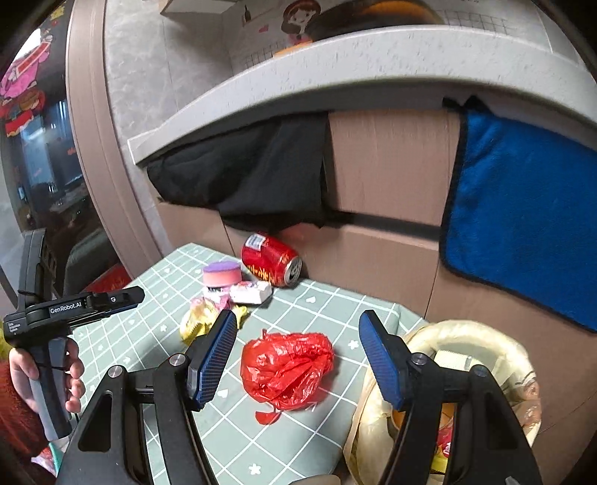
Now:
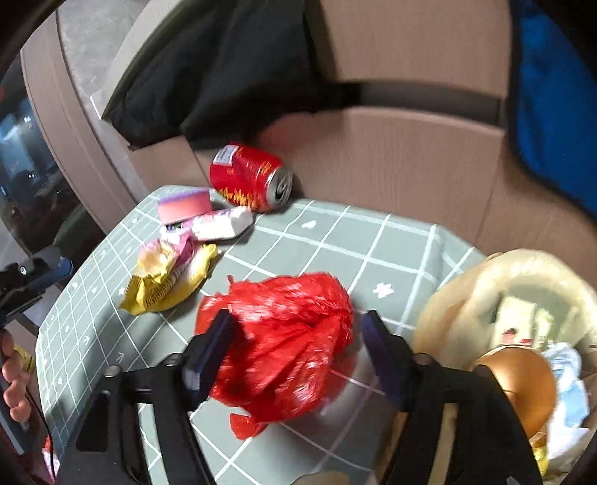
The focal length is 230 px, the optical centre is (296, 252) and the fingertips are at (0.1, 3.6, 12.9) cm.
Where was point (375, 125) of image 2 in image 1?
[359, 238]
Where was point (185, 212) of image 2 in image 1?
[224, 280]
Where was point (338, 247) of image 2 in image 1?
[328, 317]
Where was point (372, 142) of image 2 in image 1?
[357, 249]
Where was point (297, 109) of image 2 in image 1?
[310, 221]
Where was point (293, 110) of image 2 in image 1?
[307, 221]
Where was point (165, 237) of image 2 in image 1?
[208, 296]
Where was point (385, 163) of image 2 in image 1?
[364, 262]
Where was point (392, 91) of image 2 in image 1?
[372, 219]
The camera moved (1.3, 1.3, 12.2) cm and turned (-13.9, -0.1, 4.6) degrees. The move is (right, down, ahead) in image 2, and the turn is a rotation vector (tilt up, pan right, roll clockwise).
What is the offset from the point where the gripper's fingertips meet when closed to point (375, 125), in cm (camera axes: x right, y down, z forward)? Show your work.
Same point in image 1: (359, 238)
Lens distortion: too large to triangulate
Estimated depth ~ 16.7 cm
Right of the camera ~ 6.7 cm
Down from the camera ~ -10.9 cm
From the fingertips = (right, down, depth) - fingertips = (6.7, -10.9, 16.7) - (0.1, 3.6, 12.9) = (6.6, -14.5, 3.8) cm
Between the fingers? no
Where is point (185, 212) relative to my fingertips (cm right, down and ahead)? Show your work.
Same point in image 1: (224, 280)
Lens distortion: too large to triangulate
Estimated depth ~ 24.2 cm
Right of the camera ~ -12.9 cm
Down from the camera ~ -4.6 cm
From the fingertips = (right, down, depth) - fingertips = (-12.9, -4.6, 24.2) - (0.1, 3.6, 12.9) = (-13.0, -8.2, 11.3) cm
Between the fingers? no
